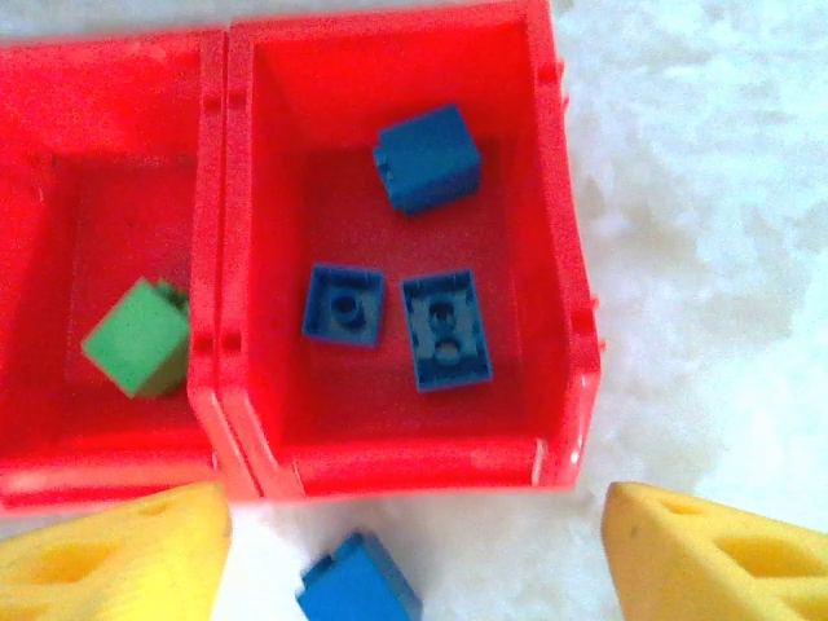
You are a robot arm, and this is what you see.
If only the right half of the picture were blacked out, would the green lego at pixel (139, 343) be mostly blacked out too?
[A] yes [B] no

B

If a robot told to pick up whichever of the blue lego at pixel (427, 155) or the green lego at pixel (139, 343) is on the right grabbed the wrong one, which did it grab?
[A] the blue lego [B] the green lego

B

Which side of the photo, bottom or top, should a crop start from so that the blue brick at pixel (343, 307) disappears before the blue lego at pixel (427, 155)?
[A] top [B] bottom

B

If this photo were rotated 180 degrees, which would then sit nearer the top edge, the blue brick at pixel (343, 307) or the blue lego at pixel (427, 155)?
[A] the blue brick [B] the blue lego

A

